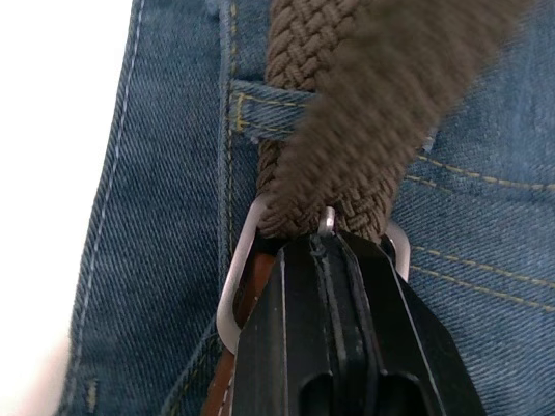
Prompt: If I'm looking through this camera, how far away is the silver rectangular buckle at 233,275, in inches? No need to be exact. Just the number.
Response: 3

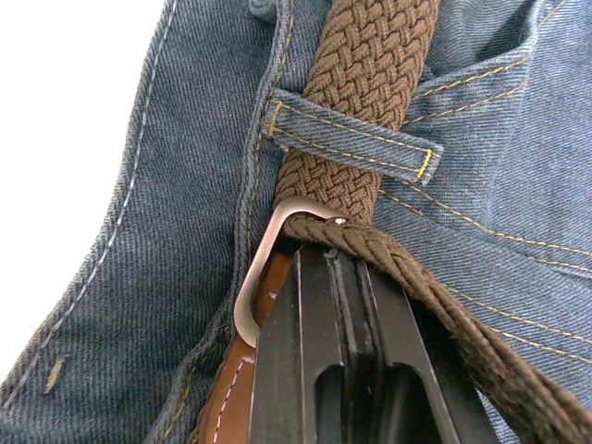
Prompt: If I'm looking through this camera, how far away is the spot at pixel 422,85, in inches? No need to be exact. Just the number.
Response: 4

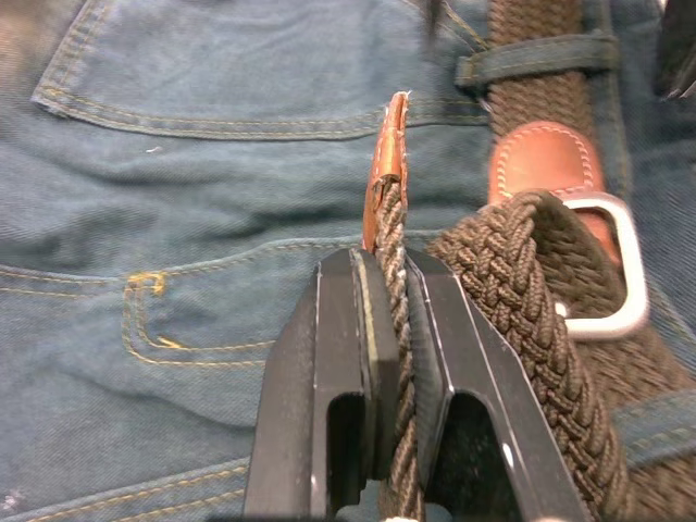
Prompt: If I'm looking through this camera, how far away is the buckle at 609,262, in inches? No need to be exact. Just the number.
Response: 4

